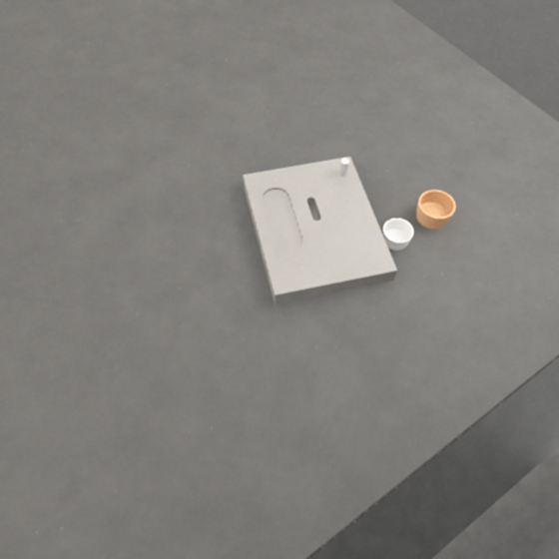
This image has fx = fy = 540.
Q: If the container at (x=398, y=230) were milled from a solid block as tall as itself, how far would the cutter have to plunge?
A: Roughly 2.2 cm
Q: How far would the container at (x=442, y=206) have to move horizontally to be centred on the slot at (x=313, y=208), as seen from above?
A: Roughly 18.1 cm
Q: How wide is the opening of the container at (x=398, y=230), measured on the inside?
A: Roughly 4.0 cm
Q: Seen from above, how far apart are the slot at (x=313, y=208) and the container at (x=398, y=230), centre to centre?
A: Roughly 12.6 cm
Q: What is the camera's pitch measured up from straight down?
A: Roughly 31°
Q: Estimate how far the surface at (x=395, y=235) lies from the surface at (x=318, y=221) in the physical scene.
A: Roughly 11.8 cm
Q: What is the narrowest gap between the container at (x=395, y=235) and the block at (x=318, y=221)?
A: Roughly 0.5 cm
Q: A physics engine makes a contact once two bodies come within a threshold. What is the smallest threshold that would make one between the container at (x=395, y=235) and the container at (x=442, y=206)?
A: Roughly 2.7 cm
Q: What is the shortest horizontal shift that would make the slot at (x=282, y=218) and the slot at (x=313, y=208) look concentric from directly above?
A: Roughly 5.0 cm
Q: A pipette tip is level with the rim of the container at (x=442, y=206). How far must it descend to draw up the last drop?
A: Roughly 2.3 cm
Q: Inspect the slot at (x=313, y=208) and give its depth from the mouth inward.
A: Roughly 1.5 cm
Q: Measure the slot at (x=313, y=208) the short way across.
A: Roughly 1.3 cm
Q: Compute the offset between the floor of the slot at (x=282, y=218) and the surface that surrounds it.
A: Roughly 0.4 cm
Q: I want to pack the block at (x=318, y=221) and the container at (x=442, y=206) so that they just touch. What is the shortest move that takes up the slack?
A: Roughly 6.8 cm
